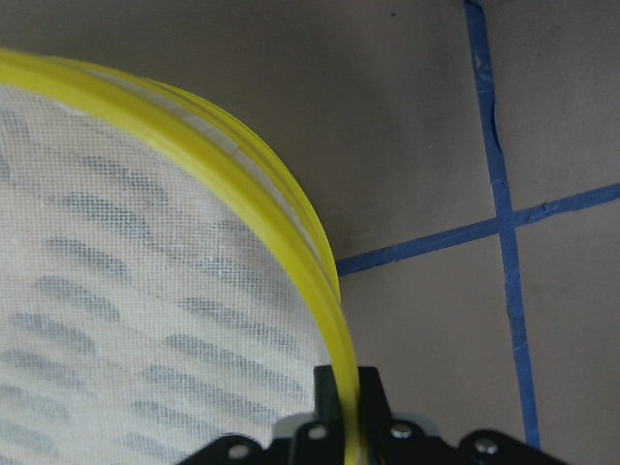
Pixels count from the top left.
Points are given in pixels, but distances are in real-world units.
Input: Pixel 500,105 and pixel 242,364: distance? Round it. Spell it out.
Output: Nineteen centimetres.
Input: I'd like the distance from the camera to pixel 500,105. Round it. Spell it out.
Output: Twenty-five centimetres.
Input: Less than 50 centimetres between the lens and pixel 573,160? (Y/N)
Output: Y.
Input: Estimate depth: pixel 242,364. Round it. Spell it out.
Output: Seventeen centimetres.
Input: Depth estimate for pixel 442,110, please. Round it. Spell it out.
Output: Twenty-five centimetres.
